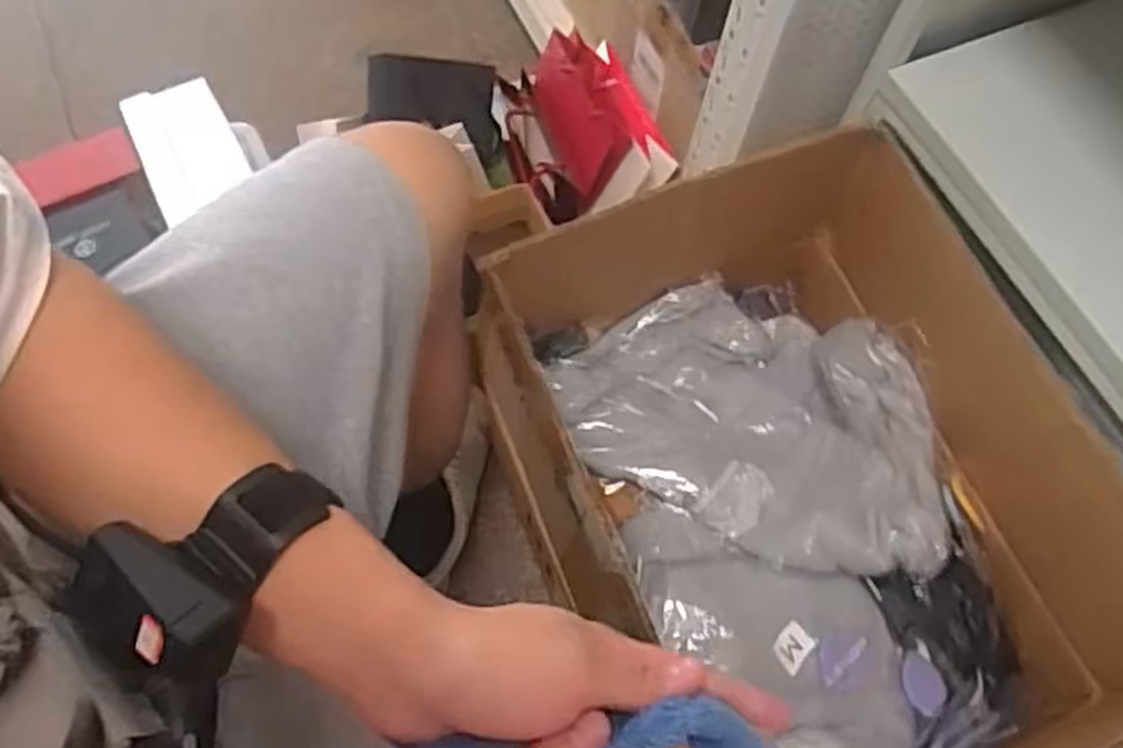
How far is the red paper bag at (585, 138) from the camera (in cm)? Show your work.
Opposite edges: (552, 32), (640, 195)
Physical size ≈ 23.3 cm
Size in the image = √((640 − 552)² + (195 − 32)²) = 185 px
Focal length ≈ 900 px
Distance = focal length × physical size / size in the image = 900 × 23.3 / 185 = 113.4 cm
